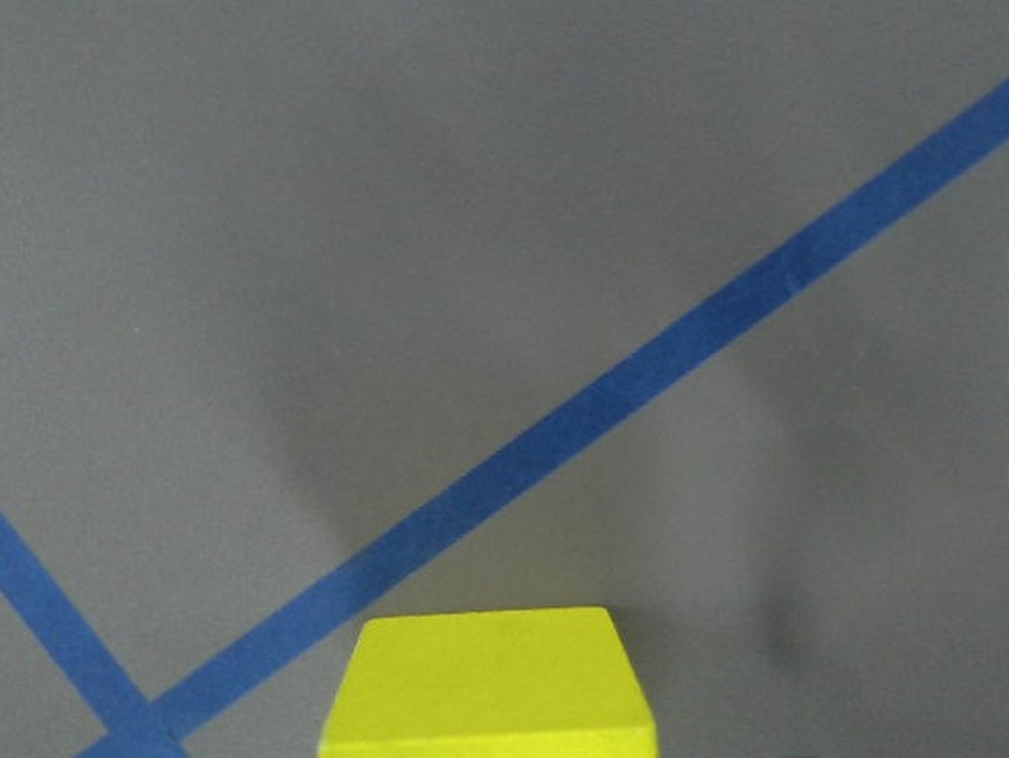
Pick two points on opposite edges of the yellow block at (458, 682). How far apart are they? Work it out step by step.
Real size: about 4.9 cm
Edge pixels: (343, 682), (636, 682)
Apparent size = 636 - 343 = 293 px
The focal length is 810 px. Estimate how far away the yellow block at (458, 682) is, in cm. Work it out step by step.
Distance = focal length * real size / apparent size = 810 * 4.9 / 293 = 13.5 cm
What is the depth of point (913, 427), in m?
0.166
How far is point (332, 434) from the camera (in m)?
0.164
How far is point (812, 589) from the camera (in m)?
0.168
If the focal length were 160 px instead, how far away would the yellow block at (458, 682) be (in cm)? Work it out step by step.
Distance = focal length * real size / apparent size = 160 * 4.9 / 293 = 2.7 cm
